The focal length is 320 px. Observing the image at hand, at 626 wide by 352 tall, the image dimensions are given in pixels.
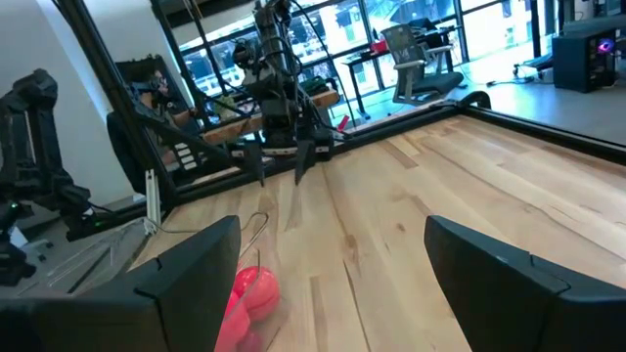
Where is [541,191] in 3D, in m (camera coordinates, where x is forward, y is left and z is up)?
(0.391, -0.285, -0.021)

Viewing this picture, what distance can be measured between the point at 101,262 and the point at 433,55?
377.5 cm

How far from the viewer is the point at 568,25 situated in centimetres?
301.9

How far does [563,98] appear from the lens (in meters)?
3.002

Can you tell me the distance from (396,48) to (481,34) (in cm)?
197.8

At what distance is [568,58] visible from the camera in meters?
2.974

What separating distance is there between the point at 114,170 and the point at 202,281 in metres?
4.408

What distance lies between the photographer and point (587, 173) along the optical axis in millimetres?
395

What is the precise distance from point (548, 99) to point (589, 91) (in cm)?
31.0

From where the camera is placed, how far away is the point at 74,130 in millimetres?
3622

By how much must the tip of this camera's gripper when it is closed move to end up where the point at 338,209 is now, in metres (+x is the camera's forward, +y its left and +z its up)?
(0.400, -0.034, -0.038)

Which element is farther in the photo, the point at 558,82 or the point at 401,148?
the point at 558,82

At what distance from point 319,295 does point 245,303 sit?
0.083m

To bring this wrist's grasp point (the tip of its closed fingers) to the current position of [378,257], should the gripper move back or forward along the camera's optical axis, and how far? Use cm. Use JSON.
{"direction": "forward", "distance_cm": 26.5}

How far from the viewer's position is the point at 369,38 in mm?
4563

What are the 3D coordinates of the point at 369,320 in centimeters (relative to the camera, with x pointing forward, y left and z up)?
(29.7, -5.4, -13.7)

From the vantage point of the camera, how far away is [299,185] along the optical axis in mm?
659

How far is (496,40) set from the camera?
4.531m

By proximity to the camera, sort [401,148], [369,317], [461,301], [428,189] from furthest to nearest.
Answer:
[401,148], [428,189], [369,317], [461,301]

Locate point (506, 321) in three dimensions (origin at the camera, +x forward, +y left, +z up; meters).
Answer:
(0.071, -0.044, -0.033)

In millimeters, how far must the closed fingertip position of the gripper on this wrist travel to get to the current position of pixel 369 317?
228

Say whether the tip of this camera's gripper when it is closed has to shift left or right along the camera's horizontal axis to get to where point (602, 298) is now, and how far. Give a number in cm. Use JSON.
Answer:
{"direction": "right", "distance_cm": 3.8}

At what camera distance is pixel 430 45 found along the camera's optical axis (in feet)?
13.181

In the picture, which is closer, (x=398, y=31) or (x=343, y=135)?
(x=343, y=135)

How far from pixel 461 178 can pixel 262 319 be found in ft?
1.138

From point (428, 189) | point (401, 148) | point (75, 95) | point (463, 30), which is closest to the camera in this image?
point (428, 189)

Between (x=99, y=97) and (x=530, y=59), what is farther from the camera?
(x=530, y=59)
